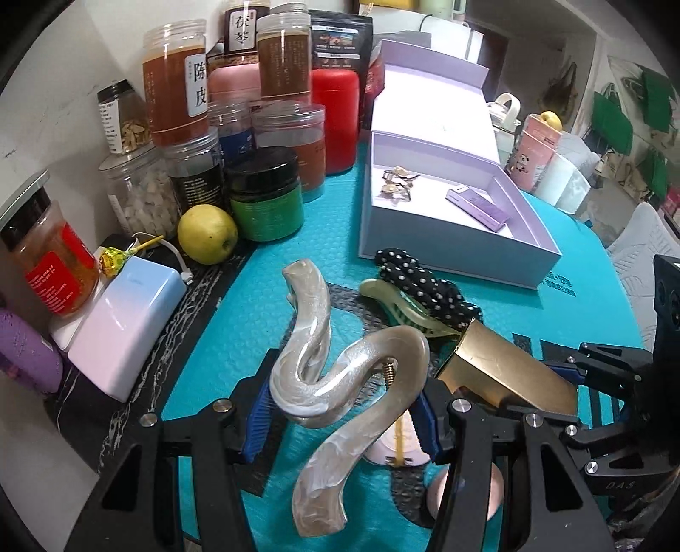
depth at the yellow-green fruit (centimeters)	19.8
